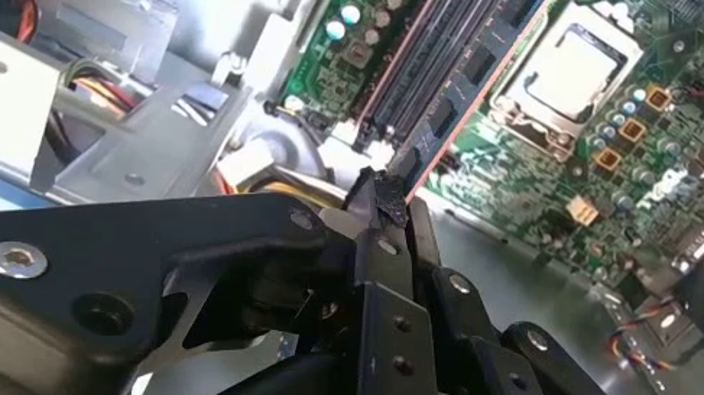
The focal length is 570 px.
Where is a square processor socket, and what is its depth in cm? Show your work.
Pixel: (581, 58)
Opposite edges: (536, 46), (607, 96)
Size in pixels = √((607 - 536)² + (96 - 46)²) = 87 px
Actual size ≈ 4.4 cm
Distance from the camera = focal length · actual size / size in pixels = 570 · 4.4 / 87 = 28.8 cm
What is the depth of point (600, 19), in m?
0.265
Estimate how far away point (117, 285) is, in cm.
7.4
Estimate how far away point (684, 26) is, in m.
0.270
